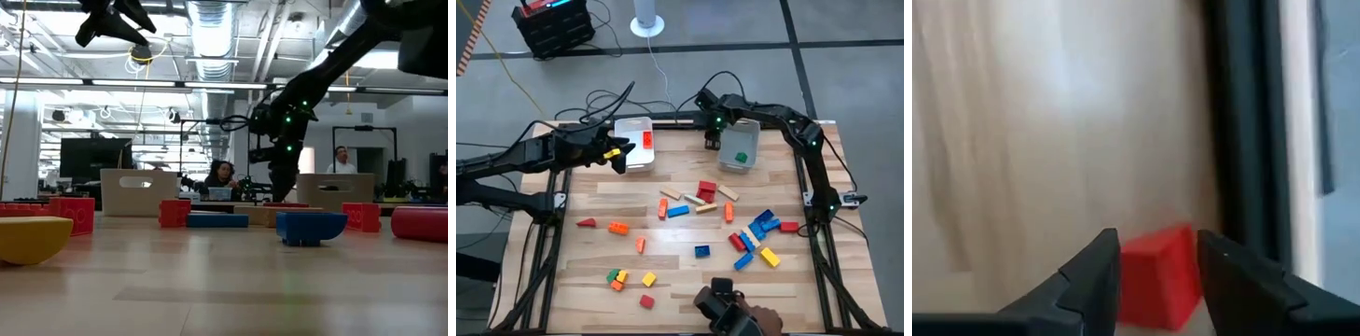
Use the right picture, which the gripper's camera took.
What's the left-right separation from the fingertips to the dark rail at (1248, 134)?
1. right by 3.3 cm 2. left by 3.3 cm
1
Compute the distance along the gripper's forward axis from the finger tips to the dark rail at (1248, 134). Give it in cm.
2.7 cm
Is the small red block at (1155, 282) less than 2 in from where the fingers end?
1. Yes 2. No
1
